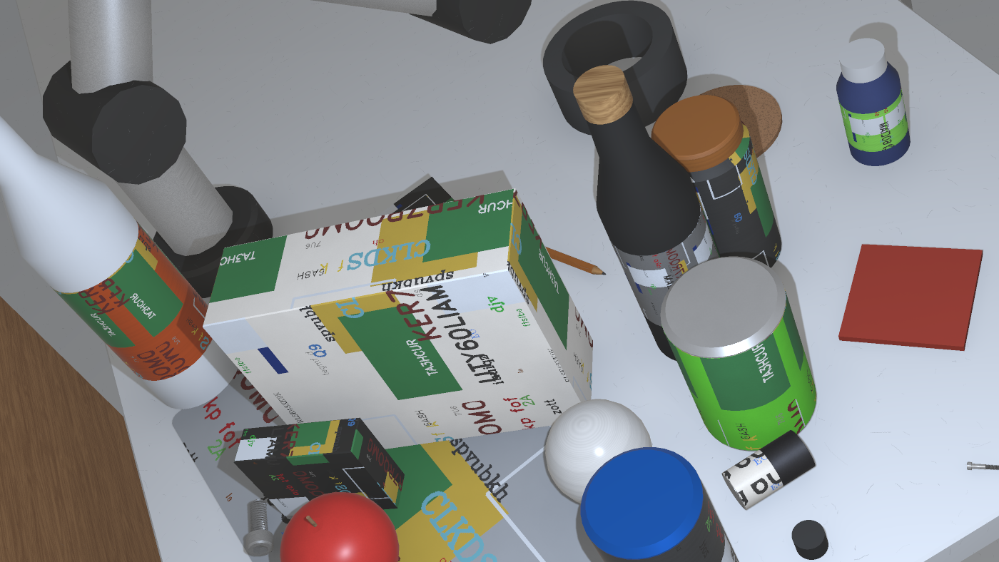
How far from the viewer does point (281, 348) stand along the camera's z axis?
82.7cm

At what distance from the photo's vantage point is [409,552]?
0.850 metres

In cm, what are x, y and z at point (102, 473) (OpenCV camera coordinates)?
(-58.7, 28.4, 190.6)

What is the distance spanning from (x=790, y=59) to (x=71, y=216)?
0.555 m

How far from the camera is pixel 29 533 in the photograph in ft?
5.084

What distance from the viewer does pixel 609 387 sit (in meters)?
0.879

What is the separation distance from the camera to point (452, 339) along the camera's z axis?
31.75 inches

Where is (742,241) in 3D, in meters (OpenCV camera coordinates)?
(0.161, -0.026, 0.857)

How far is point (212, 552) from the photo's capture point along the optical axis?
912 millimetres

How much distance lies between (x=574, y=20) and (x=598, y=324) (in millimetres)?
289

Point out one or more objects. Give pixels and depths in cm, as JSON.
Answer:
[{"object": "ball", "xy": [590, 442], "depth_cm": 77.5}, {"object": "tile", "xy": [912, 297], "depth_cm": 83.3}]

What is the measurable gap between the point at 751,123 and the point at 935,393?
0.282m

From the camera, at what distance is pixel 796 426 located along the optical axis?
0.794 m

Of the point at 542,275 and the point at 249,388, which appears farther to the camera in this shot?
the point at 249,388

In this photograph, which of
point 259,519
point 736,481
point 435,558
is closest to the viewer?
point 736,481

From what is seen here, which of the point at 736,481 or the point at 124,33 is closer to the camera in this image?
the point at 736,481

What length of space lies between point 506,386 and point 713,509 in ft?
0.650

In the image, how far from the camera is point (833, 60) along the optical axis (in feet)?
3.284
